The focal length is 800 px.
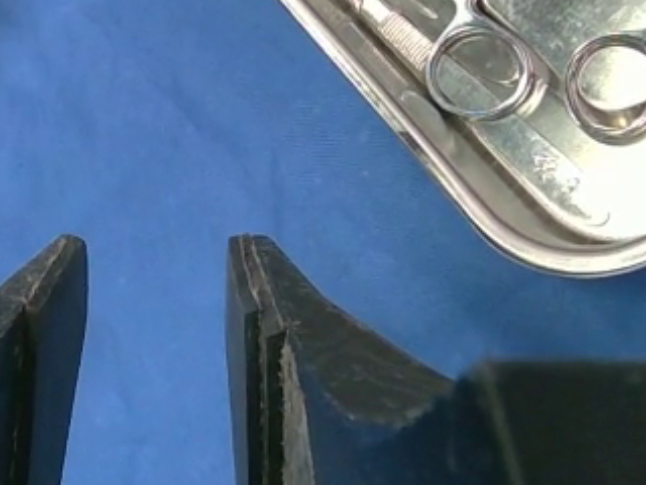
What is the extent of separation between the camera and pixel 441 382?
8.2 cm

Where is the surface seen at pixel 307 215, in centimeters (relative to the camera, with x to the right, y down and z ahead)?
(-0.5, -0.9, 26.1)

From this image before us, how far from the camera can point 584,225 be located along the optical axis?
0.221 metres

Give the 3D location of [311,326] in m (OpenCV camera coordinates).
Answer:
(-0.002, 0.010, 0.097)

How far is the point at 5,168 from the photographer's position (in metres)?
0.335

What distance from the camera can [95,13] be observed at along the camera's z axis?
312mm

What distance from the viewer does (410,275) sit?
9.61 inches

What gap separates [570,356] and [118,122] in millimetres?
181

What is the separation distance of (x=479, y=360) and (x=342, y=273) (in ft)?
0.156

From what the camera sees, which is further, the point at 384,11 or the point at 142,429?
the point at 142,429

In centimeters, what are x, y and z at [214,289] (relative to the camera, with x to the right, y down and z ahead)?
(-3.8, 1.6, 27.8)

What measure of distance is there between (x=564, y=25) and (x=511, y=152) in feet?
0.123

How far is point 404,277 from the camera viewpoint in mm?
245

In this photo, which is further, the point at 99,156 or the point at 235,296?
the point at 99,156

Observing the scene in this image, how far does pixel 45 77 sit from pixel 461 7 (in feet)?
0.595

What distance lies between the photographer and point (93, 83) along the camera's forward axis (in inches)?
12.24

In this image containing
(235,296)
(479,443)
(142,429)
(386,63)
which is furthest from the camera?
(142,429)

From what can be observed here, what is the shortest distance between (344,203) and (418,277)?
33 millimetres

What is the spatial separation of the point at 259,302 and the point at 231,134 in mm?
179

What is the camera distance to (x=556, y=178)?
225 millimetres

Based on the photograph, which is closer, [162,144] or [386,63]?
[386,63]

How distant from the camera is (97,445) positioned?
30.1 centimetres

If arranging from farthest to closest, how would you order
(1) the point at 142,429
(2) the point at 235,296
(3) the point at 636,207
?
1. (1) the point at 142,429
2. (3) the point at 636,207
3. (2) the point at 235,296
